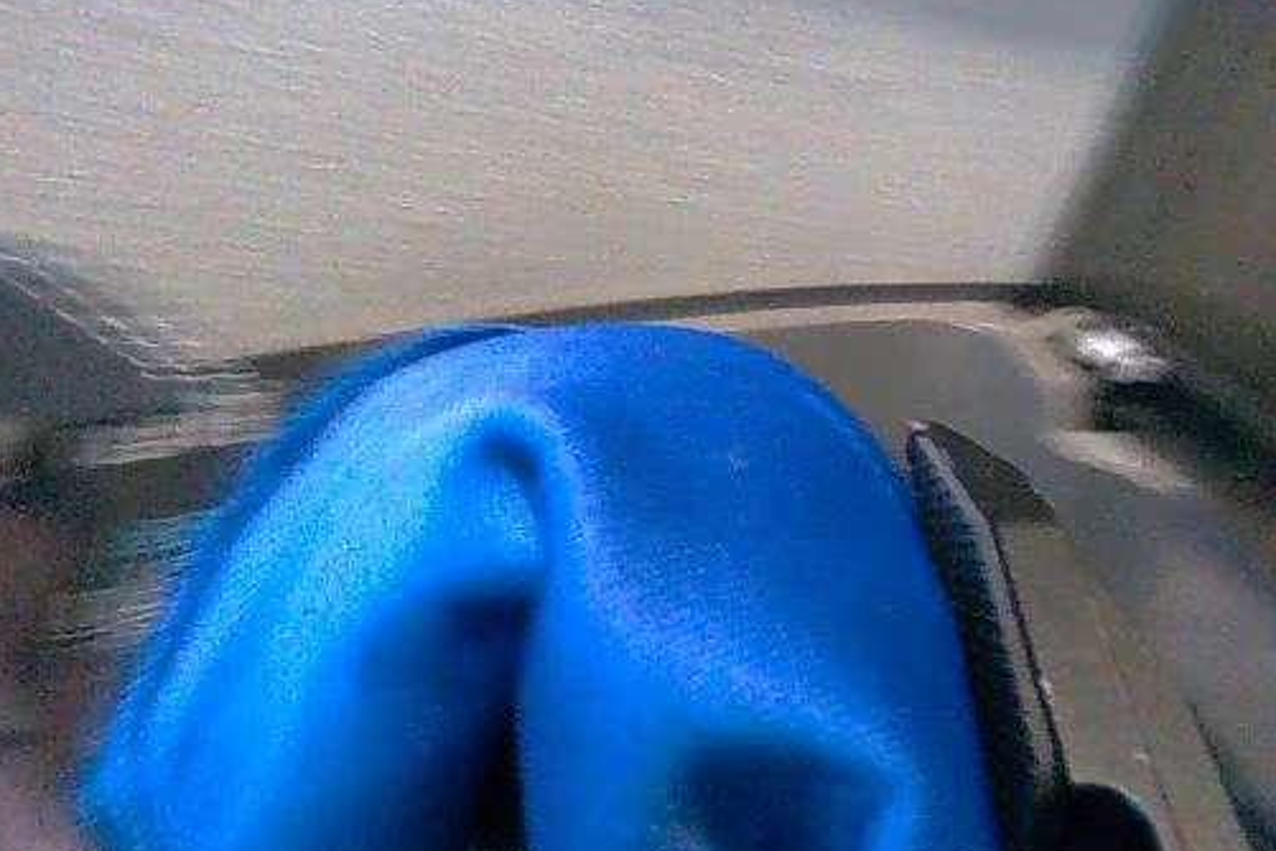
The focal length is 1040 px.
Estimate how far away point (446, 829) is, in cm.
6.8
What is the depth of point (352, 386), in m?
0.083
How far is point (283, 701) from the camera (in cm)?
6.6
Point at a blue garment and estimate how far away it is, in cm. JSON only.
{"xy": [660, 617], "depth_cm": 6.2}
